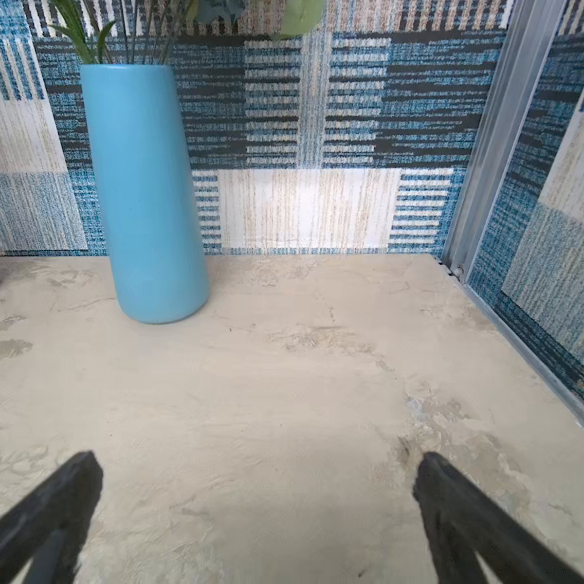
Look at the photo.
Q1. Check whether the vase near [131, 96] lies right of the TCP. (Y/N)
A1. N

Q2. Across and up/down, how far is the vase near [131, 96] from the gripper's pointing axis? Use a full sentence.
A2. The in-plane displacement from the gripper axis to the vase near [131, 96] amounts to 3.7 in to the left and 3.8 in up.

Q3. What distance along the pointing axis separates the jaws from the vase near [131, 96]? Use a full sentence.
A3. The along-axis distance from the fingertips to the vase near [131, 96] works out to 9.0 in.

